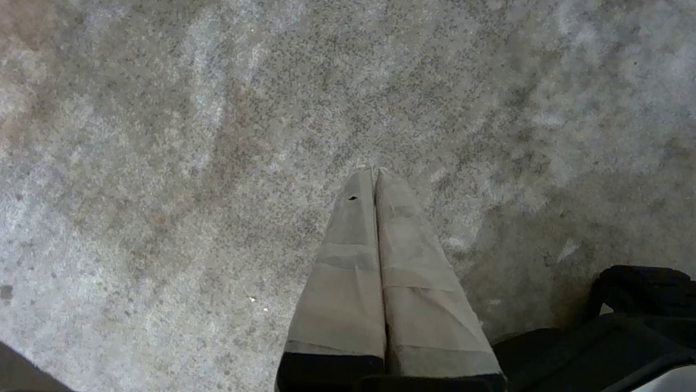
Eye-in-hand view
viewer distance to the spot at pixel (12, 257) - 53 cm
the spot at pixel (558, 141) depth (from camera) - 51 cm
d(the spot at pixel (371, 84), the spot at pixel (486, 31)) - 15 cm
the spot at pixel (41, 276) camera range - 54 cm
